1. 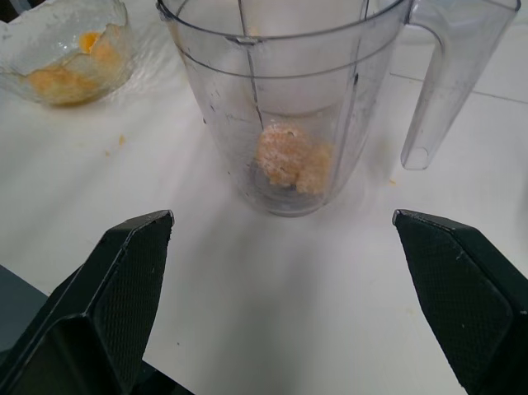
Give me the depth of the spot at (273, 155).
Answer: 0.217 m
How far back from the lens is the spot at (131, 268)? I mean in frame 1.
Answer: 0.070 m
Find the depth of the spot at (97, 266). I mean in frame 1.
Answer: 0.064 m
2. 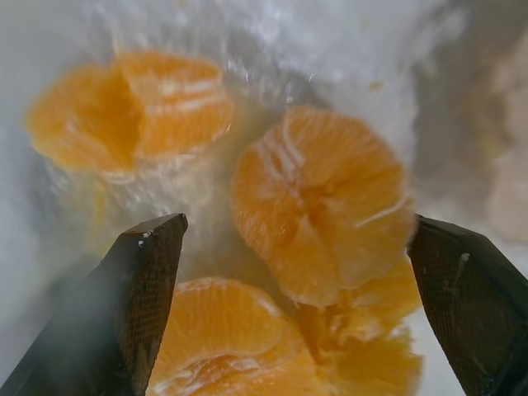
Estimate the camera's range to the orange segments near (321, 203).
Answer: 0.096 m
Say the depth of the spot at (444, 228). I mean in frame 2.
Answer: 0.080 m
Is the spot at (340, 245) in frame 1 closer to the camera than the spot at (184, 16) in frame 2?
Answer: no
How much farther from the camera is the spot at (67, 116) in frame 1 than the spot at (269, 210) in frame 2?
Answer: 0.299 m
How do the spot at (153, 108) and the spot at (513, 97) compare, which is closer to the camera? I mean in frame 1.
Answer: the spot at (513, 97)
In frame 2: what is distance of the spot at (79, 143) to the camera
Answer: 0.107 m
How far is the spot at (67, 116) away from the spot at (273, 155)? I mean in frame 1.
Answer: 0.316 m
